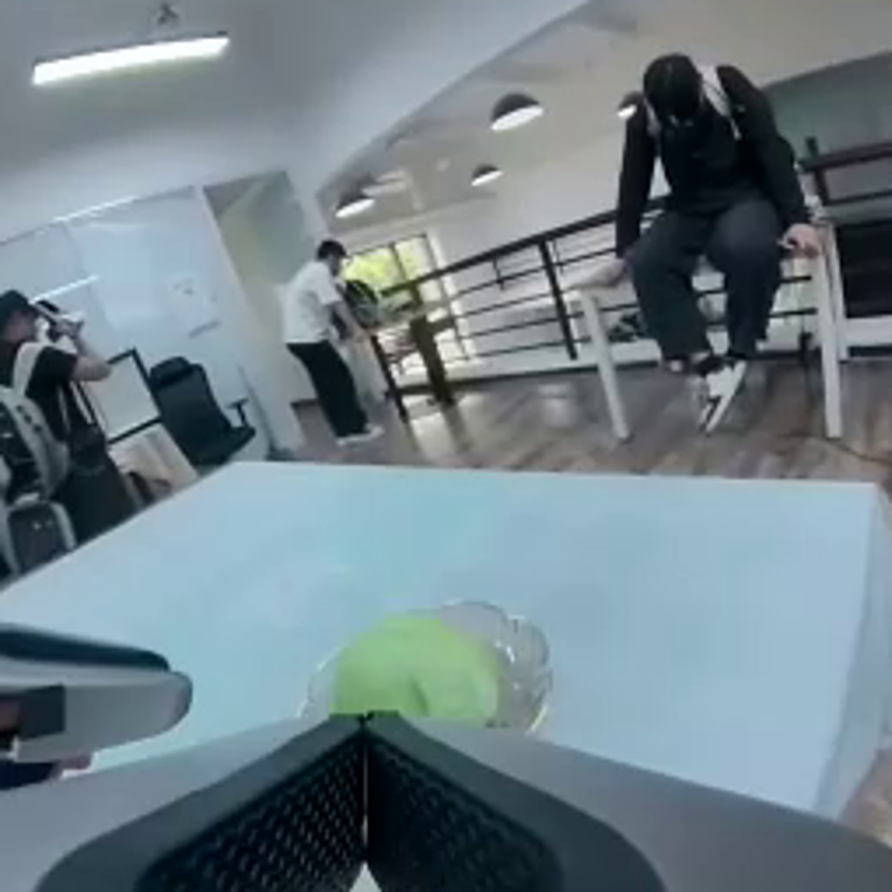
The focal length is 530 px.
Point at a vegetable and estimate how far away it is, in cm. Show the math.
Position in the image: (400, 673)
Endpoints: (336, 660), (500, 674)
Size in pixels = √((500 - 336)² + (674 - 660)²) = 165 px
True size ≈ 9.7 cm
Depth = focal length · true size / size in pixels = 530 · 9.7 / 165 = 31.2 cm
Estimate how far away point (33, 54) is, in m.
2.617
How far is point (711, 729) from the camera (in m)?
0.228
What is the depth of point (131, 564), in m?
0.800
